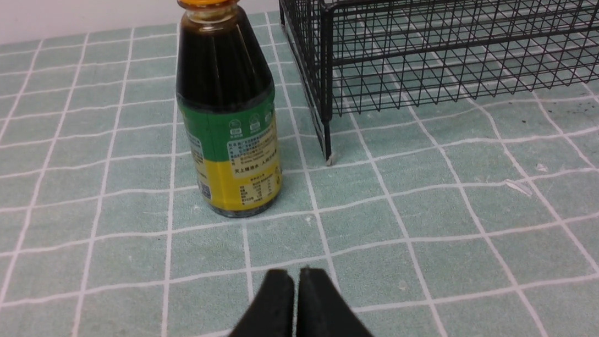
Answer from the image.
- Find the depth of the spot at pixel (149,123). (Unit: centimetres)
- Its depth is about 41.2 centimetres.
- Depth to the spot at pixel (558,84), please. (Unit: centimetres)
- 42.8 centimetres, roughly.
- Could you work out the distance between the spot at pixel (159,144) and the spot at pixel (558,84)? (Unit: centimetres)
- It's about 33.4 centimetres.
